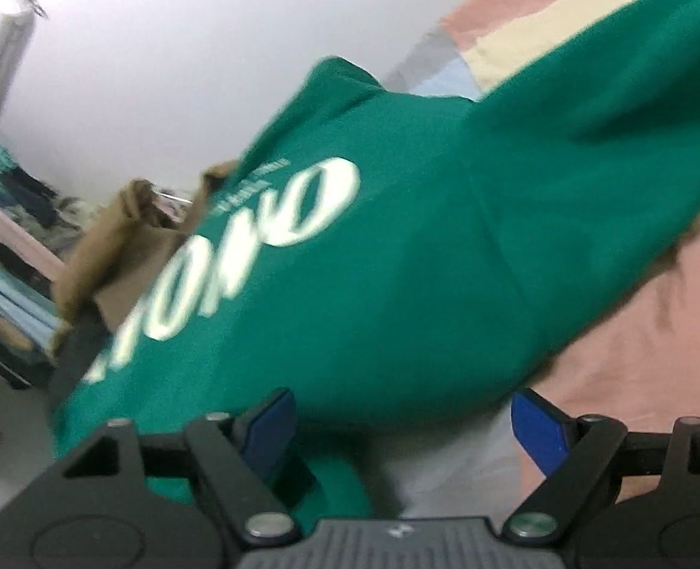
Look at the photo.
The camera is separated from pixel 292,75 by 1.65 meters.
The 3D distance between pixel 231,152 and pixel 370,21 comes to 0.84 meters.
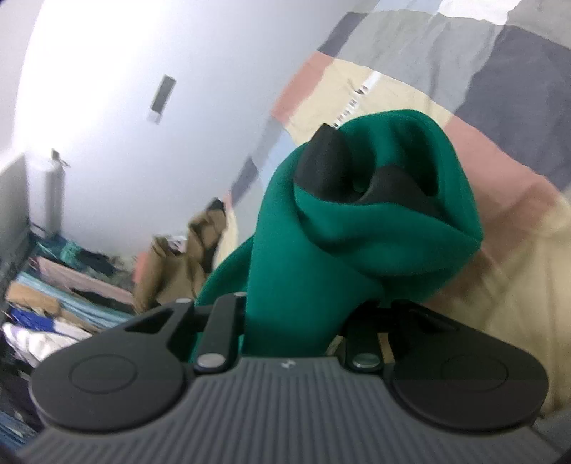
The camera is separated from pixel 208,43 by 1.37 meters.
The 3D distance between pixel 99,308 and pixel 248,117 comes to 1.74 meters.
